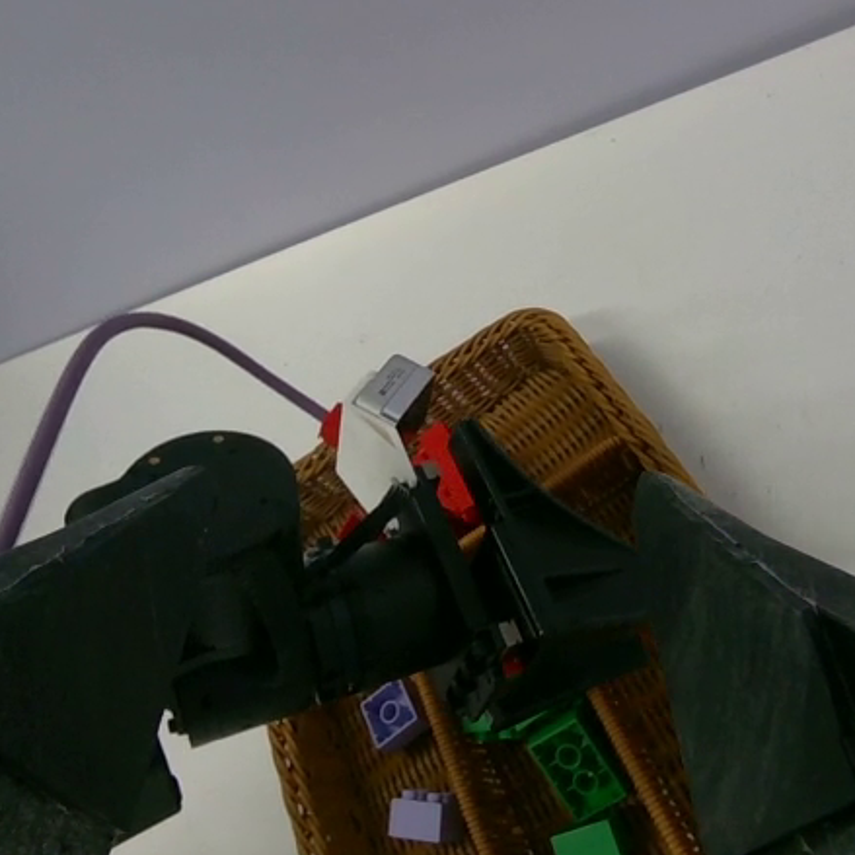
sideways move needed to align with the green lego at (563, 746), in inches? Right by 2.6in.
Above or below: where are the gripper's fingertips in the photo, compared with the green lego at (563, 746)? Above.
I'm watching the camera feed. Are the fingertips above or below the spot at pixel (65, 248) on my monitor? Below.
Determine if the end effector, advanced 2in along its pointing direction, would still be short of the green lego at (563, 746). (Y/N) N.
